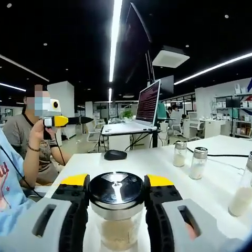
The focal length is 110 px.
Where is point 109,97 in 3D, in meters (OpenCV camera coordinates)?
(-0.793, -1.351, 5.063)

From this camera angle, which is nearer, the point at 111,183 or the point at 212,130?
the point at 111,183

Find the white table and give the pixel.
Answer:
[213, 183]

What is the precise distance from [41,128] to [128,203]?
379 millimetres

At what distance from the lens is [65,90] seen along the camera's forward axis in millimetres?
3610

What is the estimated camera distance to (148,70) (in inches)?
26.60

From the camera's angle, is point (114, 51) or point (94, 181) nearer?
point (94, 181)

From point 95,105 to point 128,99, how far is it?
1612mm

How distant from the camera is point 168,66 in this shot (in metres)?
2.958

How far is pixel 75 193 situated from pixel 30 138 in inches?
15.22

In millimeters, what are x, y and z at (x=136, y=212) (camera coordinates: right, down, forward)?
(11, 77, 77)

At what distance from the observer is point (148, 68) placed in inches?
26.45

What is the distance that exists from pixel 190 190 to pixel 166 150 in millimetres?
350

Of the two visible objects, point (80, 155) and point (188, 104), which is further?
point (188, 104)

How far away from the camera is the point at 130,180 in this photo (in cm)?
10.1

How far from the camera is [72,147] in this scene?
9.533ft

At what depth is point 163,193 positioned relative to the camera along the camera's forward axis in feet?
0.224

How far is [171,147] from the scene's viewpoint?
580mm
